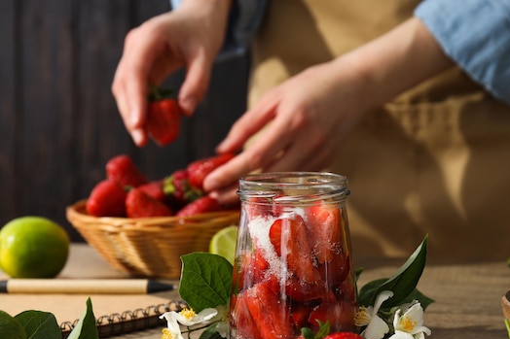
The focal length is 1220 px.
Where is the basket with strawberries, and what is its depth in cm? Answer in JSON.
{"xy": [150, 217], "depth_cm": 107.2}
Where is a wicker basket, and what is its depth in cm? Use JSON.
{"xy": [148, 239], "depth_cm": 104.4}
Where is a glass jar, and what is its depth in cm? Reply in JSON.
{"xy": [289, 265], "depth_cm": 77.4}
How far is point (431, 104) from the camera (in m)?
1.265
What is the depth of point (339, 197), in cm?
80.0
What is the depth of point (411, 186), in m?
1.295
